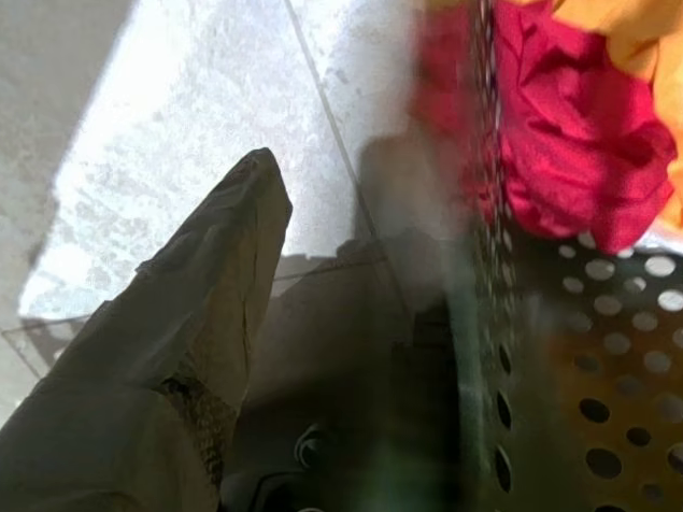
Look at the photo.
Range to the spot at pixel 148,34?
I'd estimate 18.8in.
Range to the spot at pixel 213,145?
I'd estimate 20.4in.
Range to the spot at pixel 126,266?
I'd estimate 23.0in.
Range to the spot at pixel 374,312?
I'd estimate 23.0in.
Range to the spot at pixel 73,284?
I'd estimate 23.7in.
